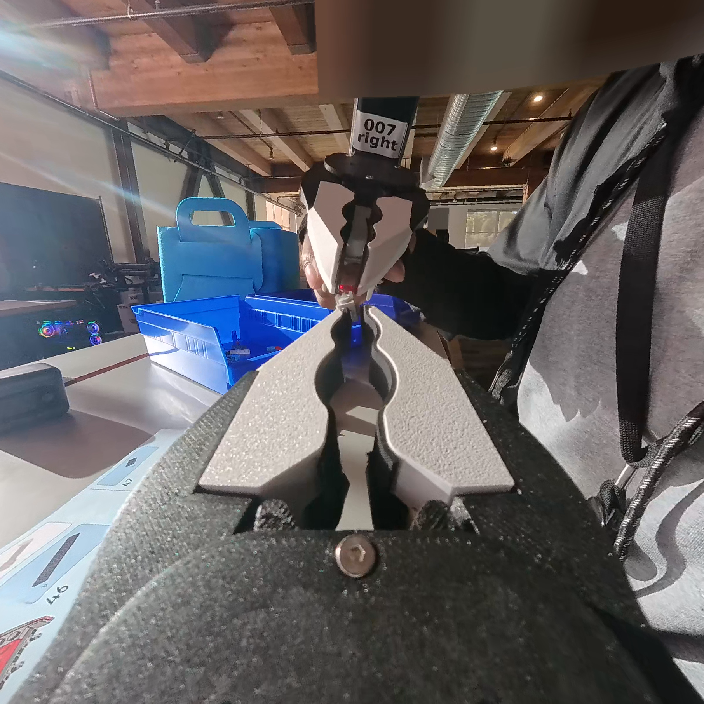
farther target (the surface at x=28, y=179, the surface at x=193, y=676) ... the surface at x=28, y=179
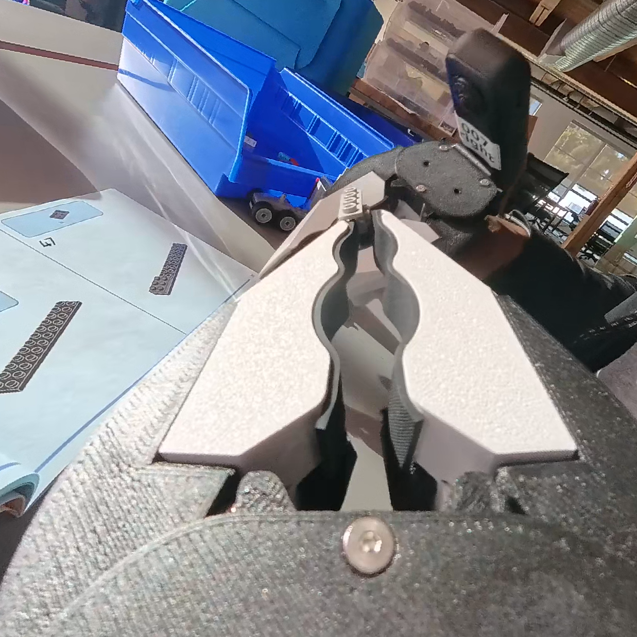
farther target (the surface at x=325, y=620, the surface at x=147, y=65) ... the surface at x=147, y=65
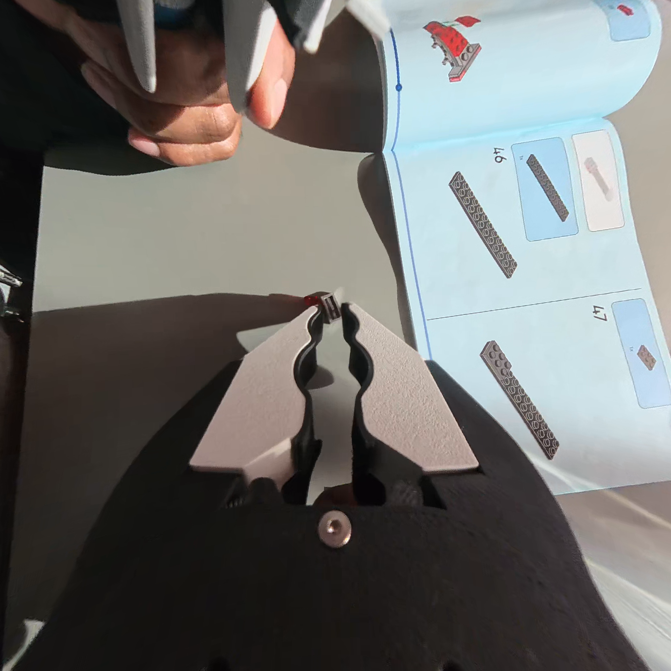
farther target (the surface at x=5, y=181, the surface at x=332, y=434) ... the surface at x=5, y=181
